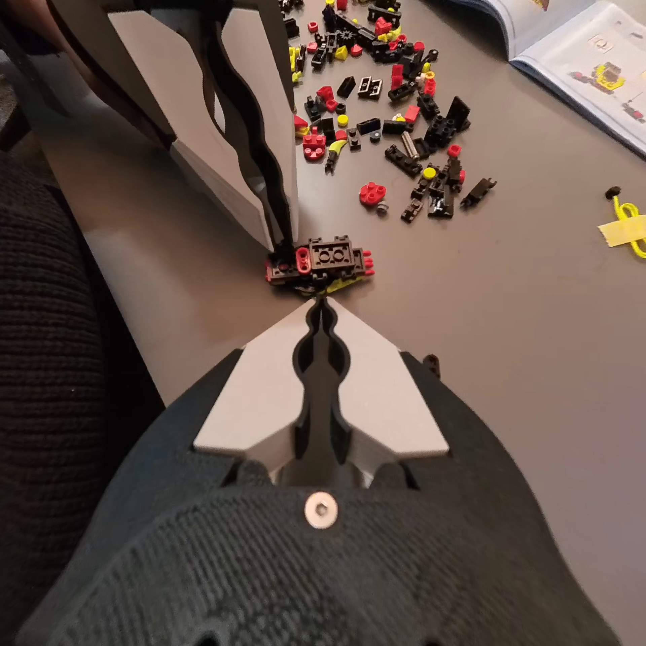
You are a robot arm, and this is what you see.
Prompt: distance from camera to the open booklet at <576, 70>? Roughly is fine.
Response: 20 centimetres or so.

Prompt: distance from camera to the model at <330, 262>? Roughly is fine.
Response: 15 centimetres or so.

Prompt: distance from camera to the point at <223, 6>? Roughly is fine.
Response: 12 centimetres or so.

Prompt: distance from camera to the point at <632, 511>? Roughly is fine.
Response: 13 centimetres or so.

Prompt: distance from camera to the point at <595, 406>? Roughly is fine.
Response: 15 centimetres or so.

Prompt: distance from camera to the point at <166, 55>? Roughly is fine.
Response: 11 centimetres or so.

